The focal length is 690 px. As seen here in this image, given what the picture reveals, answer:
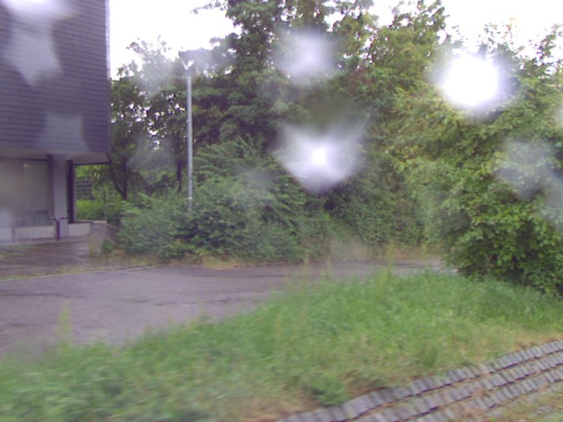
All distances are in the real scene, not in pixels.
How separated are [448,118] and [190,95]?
790 centimetres

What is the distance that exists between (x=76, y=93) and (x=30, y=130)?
1.89 meters

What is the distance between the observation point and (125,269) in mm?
11178

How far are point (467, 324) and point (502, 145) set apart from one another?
395cm

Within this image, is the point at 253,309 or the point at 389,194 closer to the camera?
the point at 253,309

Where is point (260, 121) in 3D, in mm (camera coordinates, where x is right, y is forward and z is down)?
(-535, 16373, -2021)

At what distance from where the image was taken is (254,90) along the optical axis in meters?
17.1

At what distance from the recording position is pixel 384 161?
2106 centimetres

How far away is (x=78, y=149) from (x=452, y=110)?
1238 centimetres

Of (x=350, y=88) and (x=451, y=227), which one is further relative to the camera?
(x=350, y=88)

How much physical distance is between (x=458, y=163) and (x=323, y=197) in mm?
7572

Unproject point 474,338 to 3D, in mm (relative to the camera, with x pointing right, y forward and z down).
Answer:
(1610, 6140, 1046)

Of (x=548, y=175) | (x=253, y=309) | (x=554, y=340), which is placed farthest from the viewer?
(x=548, y=175)

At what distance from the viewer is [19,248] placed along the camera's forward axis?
15.0 meters

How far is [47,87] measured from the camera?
17.4 meters

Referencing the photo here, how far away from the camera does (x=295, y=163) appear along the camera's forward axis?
50.4 feet

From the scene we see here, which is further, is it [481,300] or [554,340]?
[481,300]

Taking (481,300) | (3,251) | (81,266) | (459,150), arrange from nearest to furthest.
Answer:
(481,300) → (459,150) → (81,266) → (3,251)

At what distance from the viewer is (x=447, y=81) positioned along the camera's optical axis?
9.70m

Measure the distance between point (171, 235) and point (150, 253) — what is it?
58cm

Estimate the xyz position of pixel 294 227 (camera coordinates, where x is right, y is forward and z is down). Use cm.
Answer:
(25, 1499, 34)

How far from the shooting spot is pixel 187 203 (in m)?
13.6

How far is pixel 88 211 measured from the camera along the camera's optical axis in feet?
92.4
